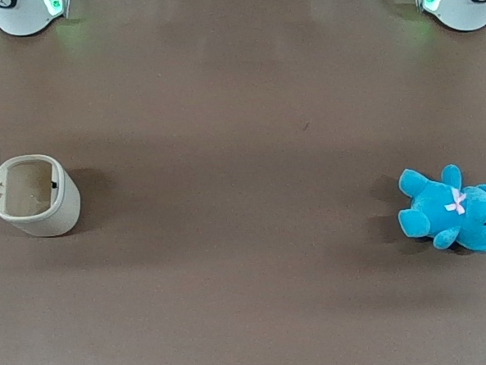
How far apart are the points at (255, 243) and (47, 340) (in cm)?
44.8
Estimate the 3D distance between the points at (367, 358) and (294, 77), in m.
0.63
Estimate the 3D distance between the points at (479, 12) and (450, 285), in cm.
63.2
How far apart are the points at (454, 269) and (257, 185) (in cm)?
42.9
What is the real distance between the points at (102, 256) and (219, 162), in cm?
31.3
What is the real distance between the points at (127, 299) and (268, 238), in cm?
30.7
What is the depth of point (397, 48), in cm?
126.4
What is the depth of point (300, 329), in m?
1.04
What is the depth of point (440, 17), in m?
1.29
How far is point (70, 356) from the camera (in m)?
1.03
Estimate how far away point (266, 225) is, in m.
1.11
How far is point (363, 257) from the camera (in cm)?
108.8
